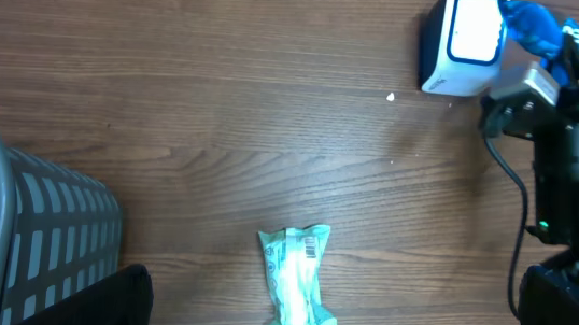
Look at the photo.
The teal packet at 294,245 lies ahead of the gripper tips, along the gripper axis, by 24.9 cm.
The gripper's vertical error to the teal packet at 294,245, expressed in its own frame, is 19.2 cm down.
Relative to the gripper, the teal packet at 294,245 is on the left.
